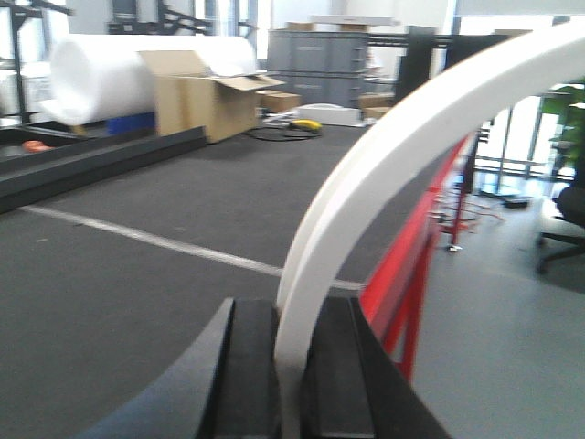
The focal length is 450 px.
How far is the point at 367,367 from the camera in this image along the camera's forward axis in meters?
0.089

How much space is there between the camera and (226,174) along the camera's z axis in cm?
140.0

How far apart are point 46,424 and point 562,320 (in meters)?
2.067

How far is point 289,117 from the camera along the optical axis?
2169 millimetres

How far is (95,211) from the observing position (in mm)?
1130

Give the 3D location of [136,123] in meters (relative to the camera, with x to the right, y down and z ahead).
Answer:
(-0.622, -0.320, 1.914)

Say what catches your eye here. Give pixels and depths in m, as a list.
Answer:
- white PVC pipe (384, 155): 0.088 m

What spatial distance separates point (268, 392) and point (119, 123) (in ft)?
6.453

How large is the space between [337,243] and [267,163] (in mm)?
1451

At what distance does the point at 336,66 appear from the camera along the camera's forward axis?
7.942 ft

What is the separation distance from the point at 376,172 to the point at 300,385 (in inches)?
1.82

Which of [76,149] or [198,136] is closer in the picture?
[76,149]

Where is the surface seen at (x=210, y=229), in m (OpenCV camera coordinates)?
(-0.167, 0.068, 1.034)

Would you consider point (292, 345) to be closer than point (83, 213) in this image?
Yes

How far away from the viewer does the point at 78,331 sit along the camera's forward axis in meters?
0.647

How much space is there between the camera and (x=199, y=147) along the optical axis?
1705 mm

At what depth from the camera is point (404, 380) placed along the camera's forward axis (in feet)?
0.283

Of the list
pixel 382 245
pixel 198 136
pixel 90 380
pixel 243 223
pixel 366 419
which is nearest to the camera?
pixel 366 419
